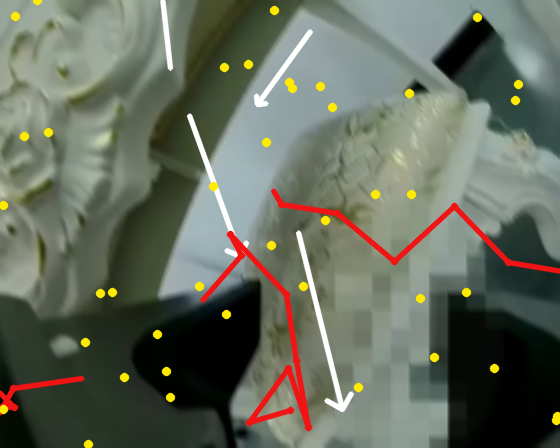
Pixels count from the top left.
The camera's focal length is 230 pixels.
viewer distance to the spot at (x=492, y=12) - 38.3 centimeters.
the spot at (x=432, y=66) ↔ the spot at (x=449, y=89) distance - 8.0 centimeters.
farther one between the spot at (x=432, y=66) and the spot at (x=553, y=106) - The spot at (x=432, y=66).
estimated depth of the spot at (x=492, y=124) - 39.9 centimeters.
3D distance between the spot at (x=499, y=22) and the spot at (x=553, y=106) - 46.2 centimeters.
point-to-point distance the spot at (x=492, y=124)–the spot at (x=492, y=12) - 53.0 centimeters.
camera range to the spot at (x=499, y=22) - 36.3 centimeters.
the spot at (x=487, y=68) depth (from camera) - 41.5 centimeters.
